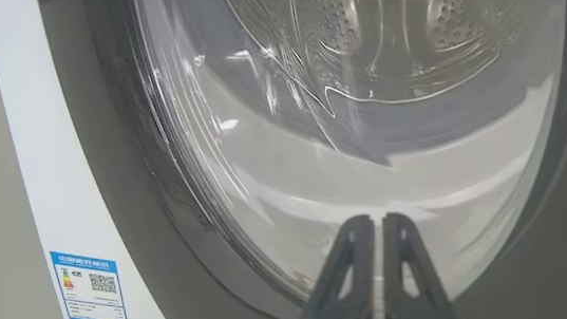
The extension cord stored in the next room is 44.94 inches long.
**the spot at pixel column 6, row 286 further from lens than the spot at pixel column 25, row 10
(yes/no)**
Yes.

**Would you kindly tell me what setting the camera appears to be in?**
The camera is right in front of what looks like a front-loading washing machine.

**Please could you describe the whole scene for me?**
A large round, clear door with a grey surround fills most of the view, and a shiny metal drum with small holes is visible through it. A blue and white sticker with a QR code is on the white panel at the lower left. Two dark gripper fingers reach in from the bottom edge.

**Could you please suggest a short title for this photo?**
Close-up of a washing machine door

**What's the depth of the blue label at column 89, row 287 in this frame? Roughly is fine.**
57 cm.

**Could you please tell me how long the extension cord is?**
44.94 inches

